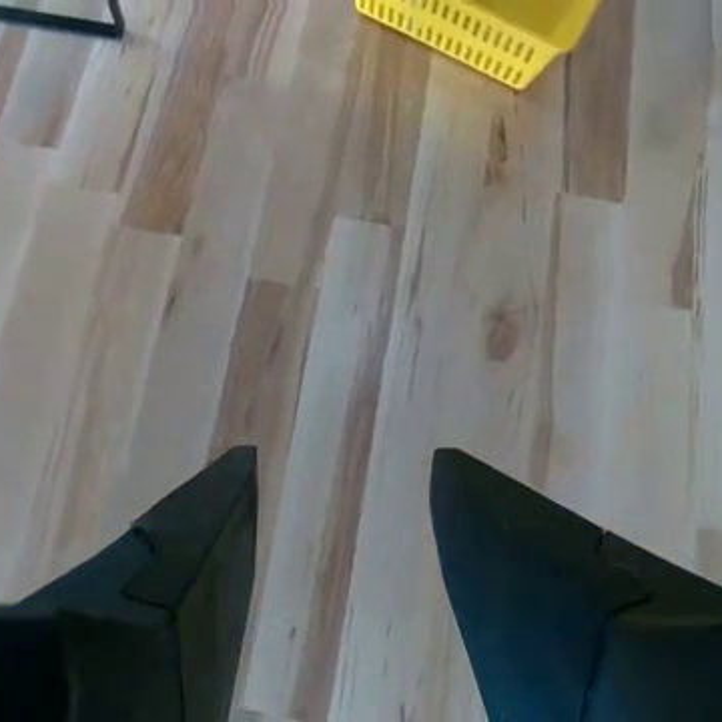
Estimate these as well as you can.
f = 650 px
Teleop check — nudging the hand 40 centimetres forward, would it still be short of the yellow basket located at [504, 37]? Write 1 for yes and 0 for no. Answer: 0
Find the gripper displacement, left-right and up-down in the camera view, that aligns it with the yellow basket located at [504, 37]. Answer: Right 11.3 centimetres / up 10.9 centimetres.
